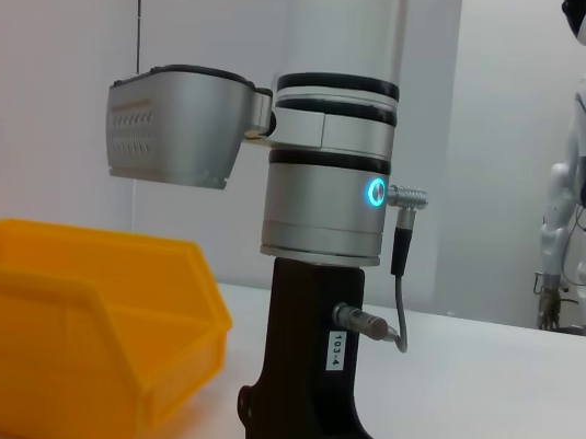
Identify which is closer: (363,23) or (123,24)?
(363,23)

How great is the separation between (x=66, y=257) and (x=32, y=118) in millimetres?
207

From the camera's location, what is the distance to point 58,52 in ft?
2.357

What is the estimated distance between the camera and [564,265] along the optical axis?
7.937ft

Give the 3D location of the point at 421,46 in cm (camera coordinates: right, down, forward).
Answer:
(15.0, -20.4, 79.3)

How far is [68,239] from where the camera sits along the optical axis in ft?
1.807

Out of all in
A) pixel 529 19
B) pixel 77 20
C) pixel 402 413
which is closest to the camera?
pixel 402 413

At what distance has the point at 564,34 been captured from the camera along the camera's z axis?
2.448 m

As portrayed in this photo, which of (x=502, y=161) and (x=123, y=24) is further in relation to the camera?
(x=502, y=161)

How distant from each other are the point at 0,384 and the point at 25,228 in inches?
6.47

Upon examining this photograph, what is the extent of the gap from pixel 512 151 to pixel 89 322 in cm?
237.7

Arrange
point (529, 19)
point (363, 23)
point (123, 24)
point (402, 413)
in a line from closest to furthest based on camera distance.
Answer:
point (363, 23)
point (402, 413)
point (123, 24)
point (529, 19)

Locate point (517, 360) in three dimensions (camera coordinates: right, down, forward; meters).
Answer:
(0.218, 0.138, 0.670)

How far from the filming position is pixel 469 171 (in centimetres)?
260.7

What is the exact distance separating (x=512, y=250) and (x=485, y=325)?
1962 mm

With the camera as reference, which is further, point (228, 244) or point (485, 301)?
point (485, 301)

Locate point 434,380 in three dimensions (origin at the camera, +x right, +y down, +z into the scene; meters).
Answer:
(0.125, 0.143, 0.605)

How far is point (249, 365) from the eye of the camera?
0.610m

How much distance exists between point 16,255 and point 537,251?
2358mm

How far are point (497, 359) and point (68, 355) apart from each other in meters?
0.427

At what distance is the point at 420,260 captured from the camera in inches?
32.52

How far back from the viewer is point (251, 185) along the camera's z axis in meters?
0.860

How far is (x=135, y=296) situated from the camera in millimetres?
538
